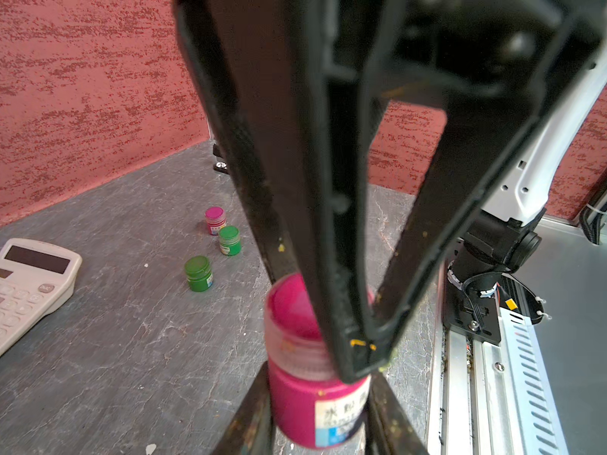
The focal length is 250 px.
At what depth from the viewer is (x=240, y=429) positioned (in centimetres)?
6.6

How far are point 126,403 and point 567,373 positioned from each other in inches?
19.92

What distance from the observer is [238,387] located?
283 millimetres

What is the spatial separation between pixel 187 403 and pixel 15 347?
216 millimetres

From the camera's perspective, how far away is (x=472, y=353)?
320mm

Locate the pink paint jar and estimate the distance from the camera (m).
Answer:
[302,410], 0.068 m

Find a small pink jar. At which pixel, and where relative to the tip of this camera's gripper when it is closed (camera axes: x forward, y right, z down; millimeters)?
(214, 220), offset (363, -159, -62)

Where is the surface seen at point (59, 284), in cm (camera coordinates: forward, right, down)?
(34.6, -30.9, 6.8)

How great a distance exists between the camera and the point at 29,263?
14.30 inches

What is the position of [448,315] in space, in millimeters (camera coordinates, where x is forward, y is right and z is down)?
(350, 206, 115)

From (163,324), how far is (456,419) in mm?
356

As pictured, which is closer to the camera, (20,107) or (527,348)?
(527,348)

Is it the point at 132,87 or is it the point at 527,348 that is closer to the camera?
the point at 527,348

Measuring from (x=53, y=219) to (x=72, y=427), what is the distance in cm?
38.0

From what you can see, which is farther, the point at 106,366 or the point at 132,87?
the point at 132,87

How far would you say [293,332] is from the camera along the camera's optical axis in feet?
0.217

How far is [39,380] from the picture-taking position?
28.5 cm

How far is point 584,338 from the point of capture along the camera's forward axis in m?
0.334

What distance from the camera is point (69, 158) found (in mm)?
552
